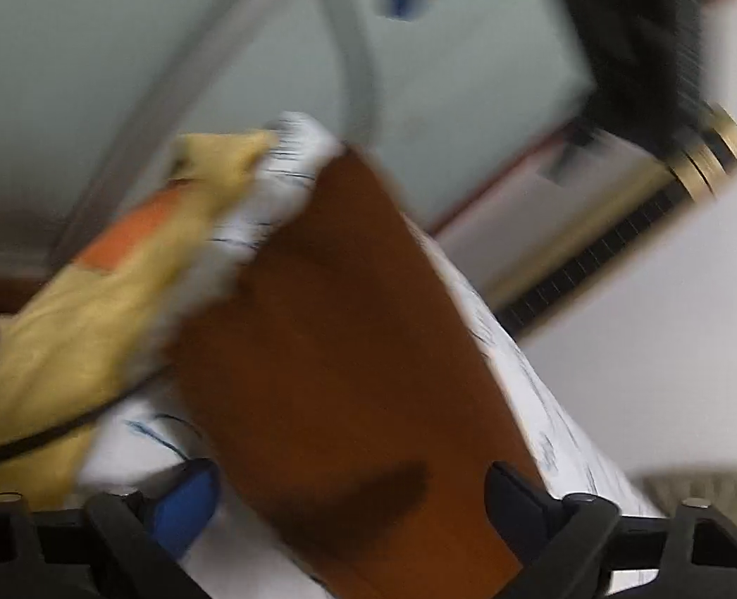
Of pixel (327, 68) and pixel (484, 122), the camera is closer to pixel (327, 68).
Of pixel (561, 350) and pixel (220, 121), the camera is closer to pixel (220, 121).
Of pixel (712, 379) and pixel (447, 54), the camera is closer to pixel (447, 54).
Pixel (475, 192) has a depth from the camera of 119.4 cm.
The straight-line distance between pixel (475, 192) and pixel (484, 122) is 25.4 cm.
